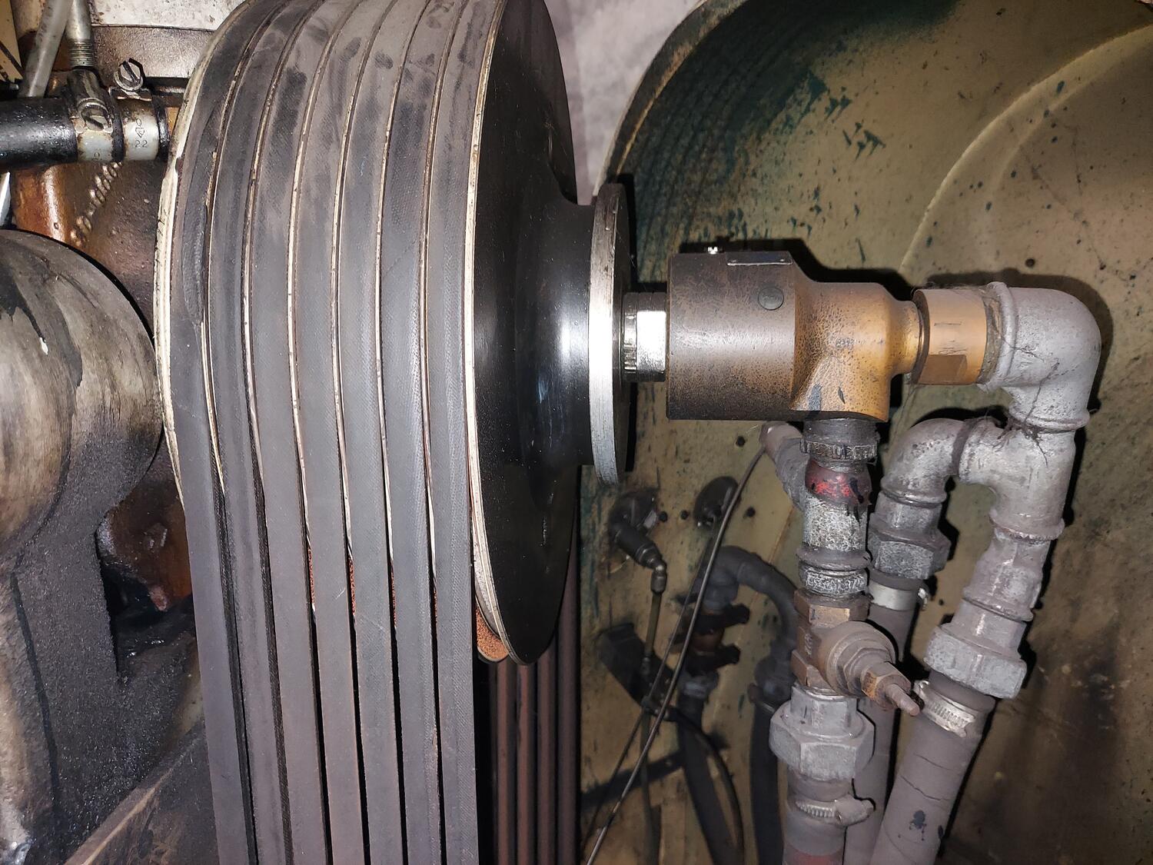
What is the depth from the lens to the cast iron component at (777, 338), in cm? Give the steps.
Edges: (668, 336), (921, 338)
True size across the line of sight ≈ 12.6 cm
Size in pixels = √((921 − 668)² + (338 − 336)²) = 253 px
Focal length ≈ 830 px
Depth = focal length × true size / size in pixels = 830 × 12.6 / 253 = 41.3 cm
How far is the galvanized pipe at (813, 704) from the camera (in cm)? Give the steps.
Edges: (802, 434), (813, 864)
True size across the line of sight ≈ 22.0 cm
Size in pixels = √((813 − 802)² + (864 − 434)²) = 430 px
Depth = focal length × true size / size in pixels = 830 × 22.0 / 430 = 42.5 cm
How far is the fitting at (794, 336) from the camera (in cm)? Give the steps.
Edges: (668, 336), (921, 336)
True size across the line of sight ≈ 12.6 cm
Size in pixels = 921 − 668 = 253 px
Depth = focal length × true size / size in pixels = 830 × 12.6 / 253 = 41.3 cm
